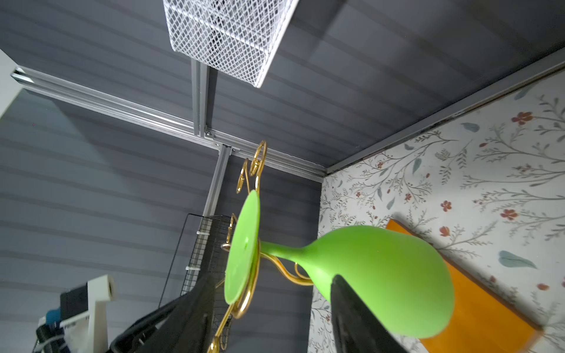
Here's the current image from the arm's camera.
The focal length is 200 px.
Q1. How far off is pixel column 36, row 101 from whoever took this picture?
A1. The depth is 544 millimeters.

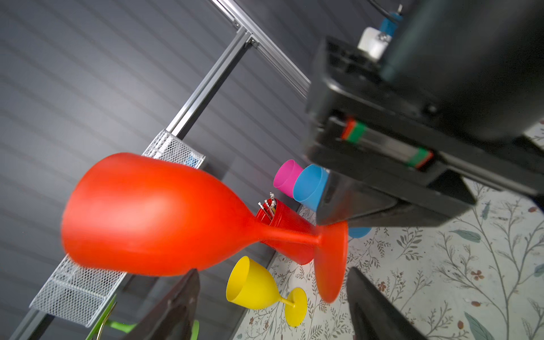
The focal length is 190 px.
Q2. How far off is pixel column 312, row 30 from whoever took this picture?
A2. The depth is 488 millimeters.

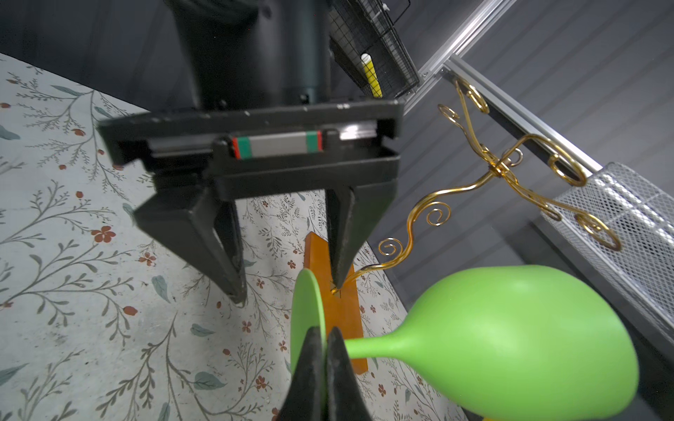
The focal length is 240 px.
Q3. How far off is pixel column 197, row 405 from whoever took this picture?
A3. The depth is 214 millimeters.

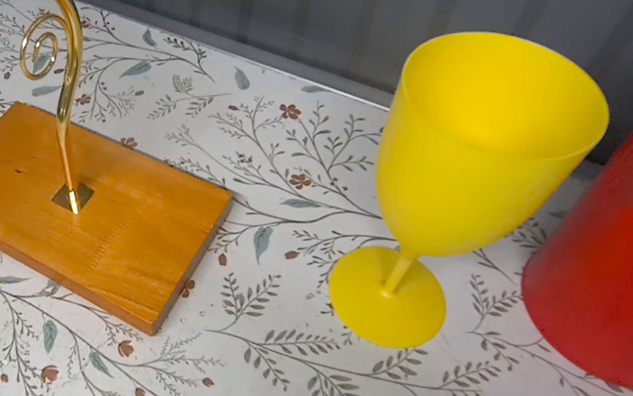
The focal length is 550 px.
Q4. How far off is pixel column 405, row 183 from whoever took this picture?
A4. The depth is 302 millimeters.

